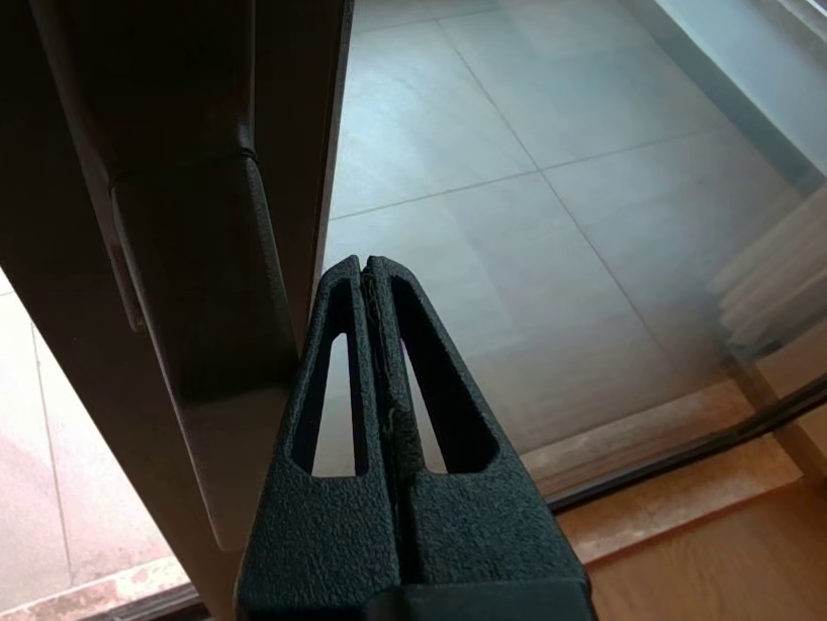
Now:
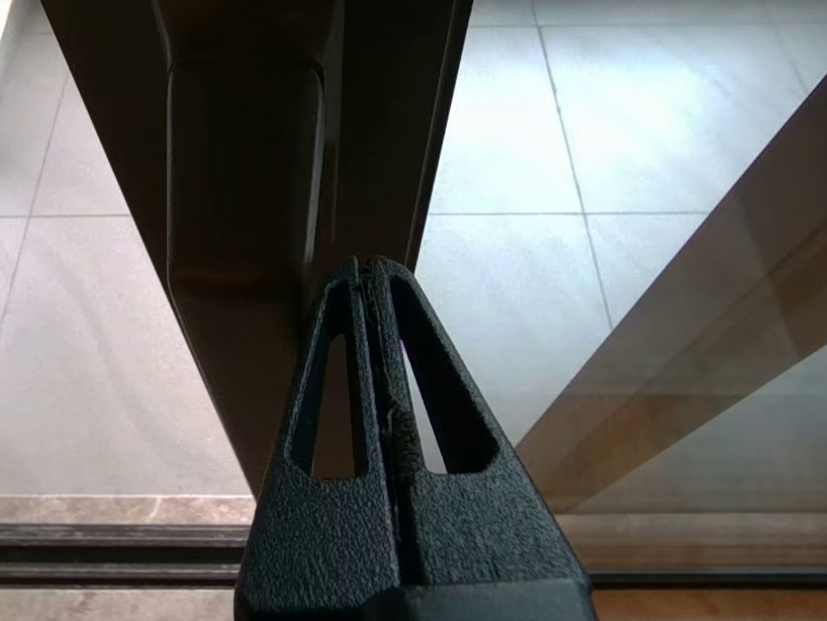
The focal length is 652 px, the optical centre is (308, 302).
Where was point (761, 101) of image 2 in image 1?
[438, 90]
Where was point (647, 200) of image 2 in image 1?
[359, 199]
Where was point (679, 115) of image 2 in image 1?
[372, 115]
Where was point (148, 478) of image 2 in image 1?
out of view
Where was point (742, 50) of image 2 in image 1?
[413, 47]
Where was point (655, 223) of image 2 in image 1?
[370, 218]
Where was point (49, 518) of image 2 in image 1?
out of view
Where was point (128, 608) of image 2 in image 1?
out of view
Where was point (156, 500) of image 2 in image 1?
out of view
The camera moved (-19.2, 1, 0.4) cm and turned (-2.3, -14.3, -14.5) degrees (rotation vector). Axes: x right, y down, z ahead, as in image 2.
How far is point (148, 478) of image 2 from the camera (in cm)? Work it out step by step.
Match in image 1: out of view, so can't triangulate
Estimated depth: about 115.7 cm
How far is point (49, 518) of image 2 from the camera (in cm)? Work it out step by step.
Match in image 1: out of view, so can't triangulate
Estimated depth: about 111.8 cm
